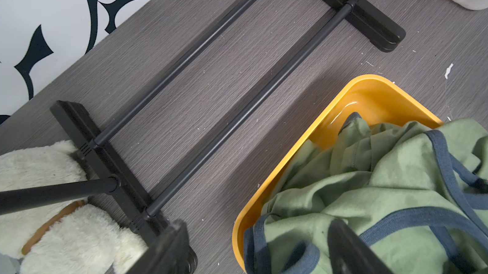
The up/down move of the end effector in its own frame that lines it up with the cream plush toy at [67, 251] is 20.5 centimeters down.
